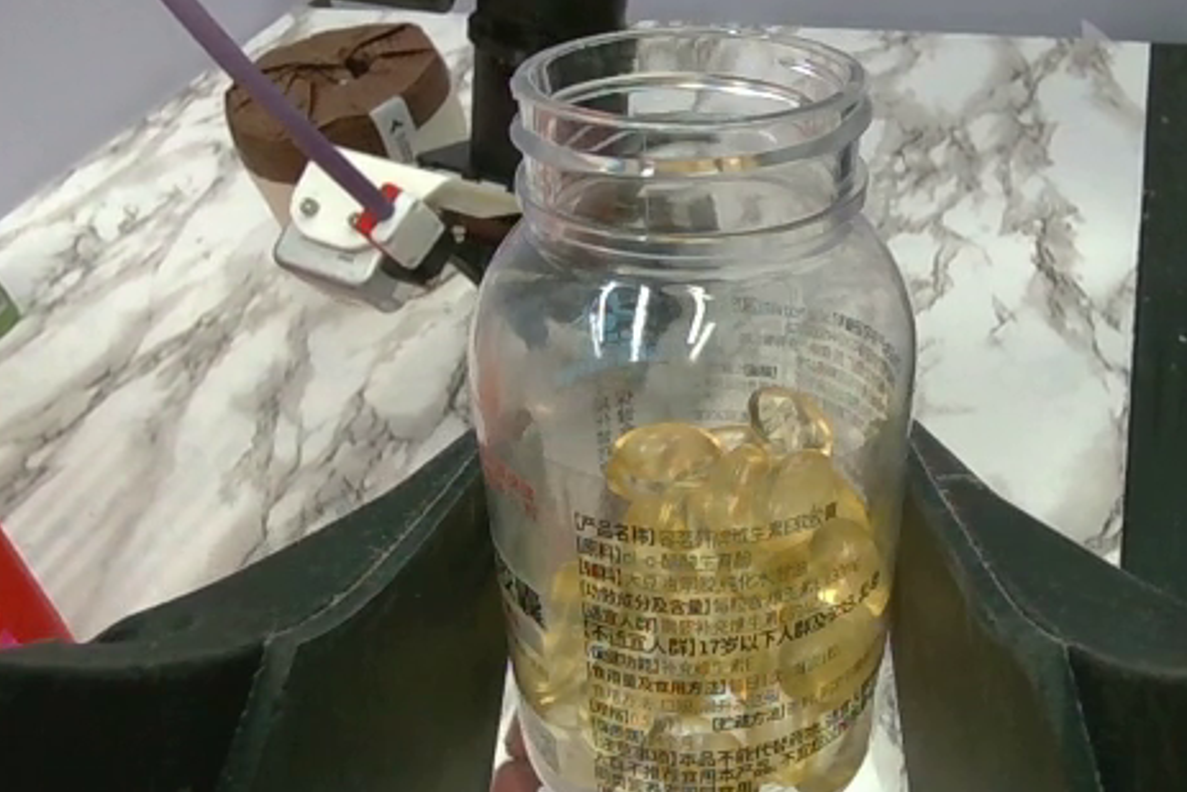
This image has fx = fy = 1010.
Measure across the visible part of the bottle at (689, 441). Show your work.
Actual size ≈ 4.7 cm
Edges: (475, 423), (904, 459)
Size in the image = √((904 - 475)² + (459 - 423)²) = 431 px
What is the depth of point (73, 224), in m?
0.64
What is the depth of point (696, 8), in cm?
80.8
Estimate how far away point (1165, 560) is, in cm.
37.8
